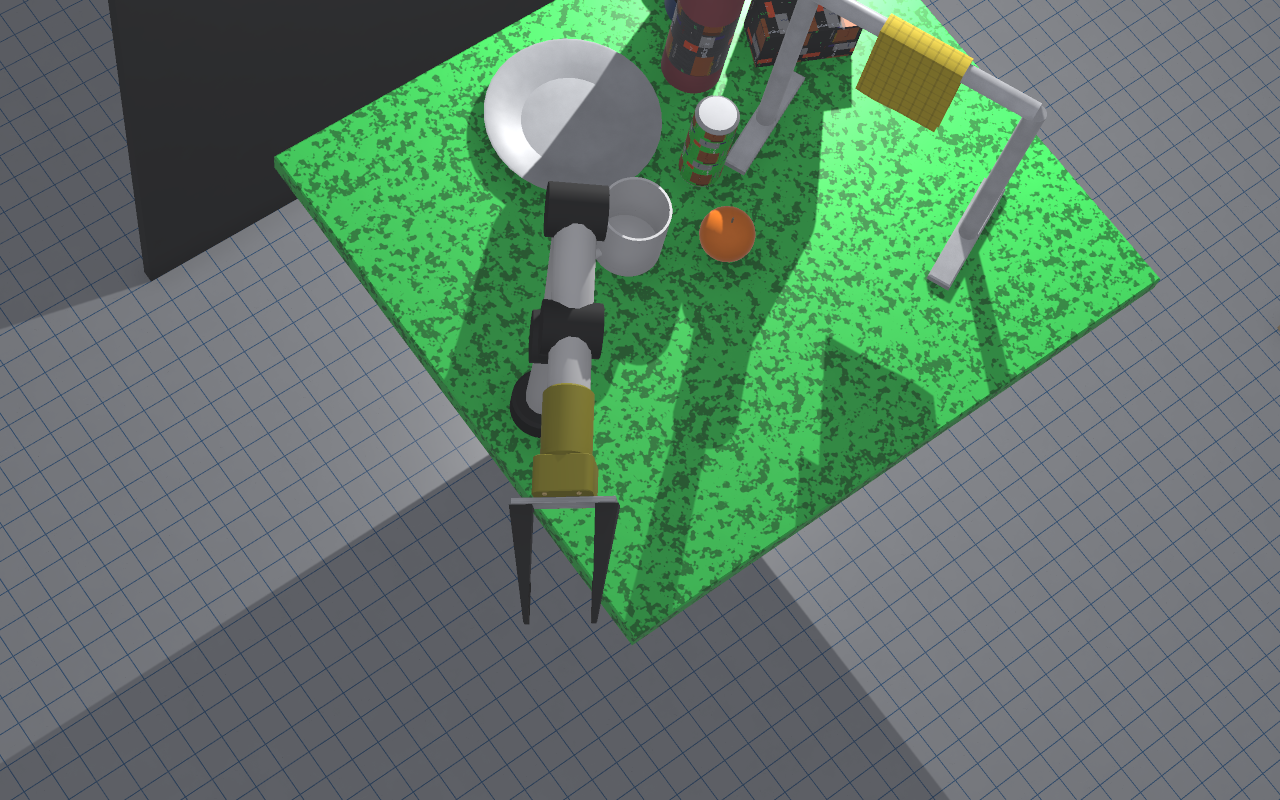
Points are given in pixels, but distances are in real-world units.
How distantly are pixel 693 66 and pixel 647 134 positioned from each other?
3.87 inches

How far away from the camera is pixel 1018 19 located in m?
4.052

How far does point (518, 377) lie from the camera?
8.651ft

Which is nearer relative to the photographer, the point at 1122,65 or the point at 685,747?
the point at 685,747

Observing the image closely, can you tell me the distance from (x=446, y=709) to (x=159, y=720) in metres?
0.419

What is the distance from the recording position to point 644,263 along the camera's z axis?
2.685m

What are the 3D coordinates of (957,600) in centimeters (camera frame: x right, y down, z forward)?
(49.8, 31.5, 360.1)

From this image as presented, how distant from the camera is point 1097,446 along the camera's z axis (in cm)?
374.1

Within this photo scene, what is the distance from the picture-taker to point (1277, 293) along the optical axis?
390.3cm

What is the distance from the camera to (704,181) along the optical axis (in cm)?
275.1

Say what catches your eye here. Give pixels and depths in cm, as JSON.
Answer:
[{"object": "plate", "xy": [572, 114], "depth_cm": 277.9}, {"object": "can", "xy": [708, 140], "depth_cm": 266.3}]

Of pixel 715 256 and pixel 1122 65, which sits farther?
pixel 1122 65

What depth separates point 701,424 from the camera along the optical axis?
2645 millimetres

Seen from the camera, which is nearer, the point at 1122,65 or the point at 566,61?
the point at 566,61

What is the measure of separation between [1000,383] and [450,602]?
3.601 ft

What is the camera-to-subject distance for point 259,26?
3.180 meters

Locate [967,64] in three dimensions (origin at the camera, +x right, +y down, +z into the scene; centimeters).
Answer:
(35.9, -36.8, 251.9)

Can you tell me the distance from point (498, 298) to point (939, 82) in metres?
0.564
